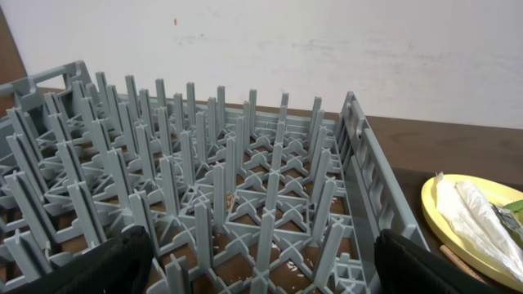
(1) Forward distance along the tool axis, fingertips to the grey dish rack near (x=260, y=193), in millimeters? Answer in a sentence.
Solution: In the gripper's forward direction, the gap from the tips to the grey dish rack near (x=260, y=193) measures 208 mm.
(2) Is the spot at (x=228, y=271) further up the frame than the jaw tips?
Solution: Nope.
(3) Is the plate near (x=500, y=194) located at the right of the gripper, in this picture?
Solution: Yep
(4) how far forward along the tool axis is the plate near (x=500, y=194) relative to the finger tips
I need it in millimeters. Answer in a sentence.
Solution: Projected onto the approach axis, the distance from the fingertips to the plate near (x=500, y=194) comes to 233 mm.
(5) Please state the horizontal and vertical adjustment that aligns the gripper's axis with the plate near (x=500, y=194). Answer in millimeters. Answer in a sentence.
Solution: Aligning the claw with the plate near (x=500, y=194) in the gripper's own frame takes 334 mm to the right and 150 mm down.
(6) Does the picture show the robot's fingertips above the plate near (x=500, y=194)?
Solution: Nope.
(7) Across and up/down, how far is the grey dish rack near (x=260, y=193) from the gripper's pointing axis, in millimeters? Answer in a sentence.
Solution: The alignment correction needed for the grey dish rack near (x=260, y=193) in the end effector's frame is 3 mm to the left and 129 mm down.
